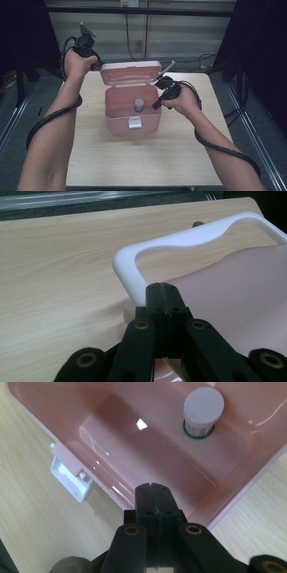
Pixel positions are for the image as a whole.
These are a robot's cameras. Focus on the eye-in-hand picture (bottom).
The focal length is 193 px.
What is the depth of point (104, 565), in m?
0.057
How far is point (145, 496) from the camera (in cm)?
10.7
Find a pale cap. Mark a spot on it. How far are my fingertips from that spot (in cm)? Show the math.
Where the fingertips would meet: at (148, 499), depth: about 11.2 cm
Pale cap: at (203, 403), depth: about 19.9 cm
Ahead = object depth - fingertip depth = 19.9 - 11.2 = 8.7 cm
Right of the fingertips: about 6.3 cm
Down from the fingertips: about -9.4 cm
Straight-line distance = sqrt(ahead^2 + right^2 + down^2) = sqrt(8.7^2 + 6.3^2 + (-9.4)^2) = 14.3 cm
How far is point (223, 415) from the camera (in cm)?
24.1
